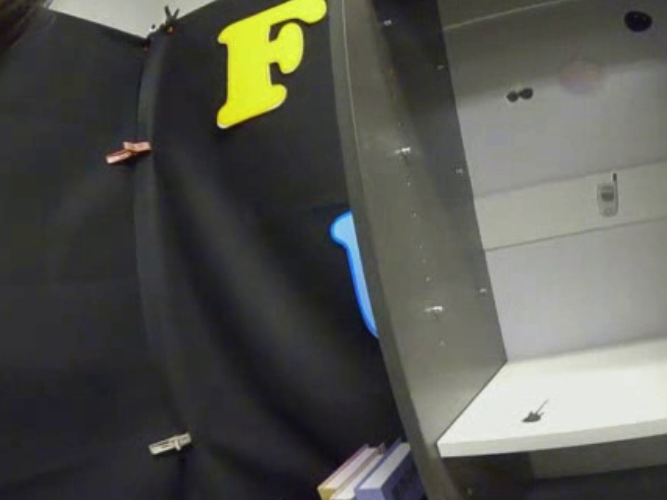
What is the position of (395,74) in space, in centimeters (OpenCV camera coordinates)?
(4.9, -19.6, 47.1)

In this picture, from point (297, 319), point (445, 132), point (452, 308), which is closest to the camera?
point (452, 308)

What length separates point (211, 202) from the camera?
106.1 cm

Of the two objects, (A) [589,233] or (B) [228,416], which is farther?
(B) [228,416]

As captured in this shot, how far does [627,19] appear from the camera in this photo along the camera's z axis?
1.688ft

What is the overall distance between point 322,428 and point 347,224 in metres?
0.449

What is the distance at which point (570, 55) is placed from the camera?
55.5 centimetres

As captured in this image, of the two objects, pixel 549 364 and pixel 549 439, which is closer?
pixel 549 439

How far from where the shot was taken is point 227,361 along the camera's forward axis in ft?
3.395

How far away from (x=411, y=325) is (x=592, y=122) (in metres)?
0.386

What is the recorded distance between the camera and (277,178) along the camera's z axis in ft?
3.222

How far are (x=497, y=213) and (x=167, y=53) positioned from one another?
1.034 m

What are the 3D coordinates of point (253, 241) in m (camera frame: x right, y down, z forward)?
(-0.162, -0.021, 1.005)

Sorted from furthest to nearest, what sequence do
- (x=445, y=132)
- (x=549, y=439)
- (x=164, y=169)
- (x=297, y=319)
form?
(x=164, y=169), (x=297, y=319), (x=445, y=132), (x=549, y=439)

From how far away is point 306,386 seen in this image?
3.120 ft

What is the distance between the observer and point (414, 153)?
0.472m

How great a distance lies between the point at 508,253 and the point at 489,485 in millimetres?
319

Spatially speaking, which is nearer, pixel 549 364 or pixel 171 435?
pixel 549 364

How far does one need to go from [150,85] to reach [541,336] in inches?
45.25

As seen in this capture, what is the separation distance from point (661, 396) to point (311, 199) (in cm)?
73.3

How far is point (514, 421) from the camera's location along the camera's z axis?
0.370m

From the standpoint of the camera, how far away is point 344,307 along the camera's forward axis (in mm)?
906

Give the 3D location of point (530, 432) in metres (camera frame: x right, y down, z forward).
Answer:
(0.143, 0.159, 0.337)
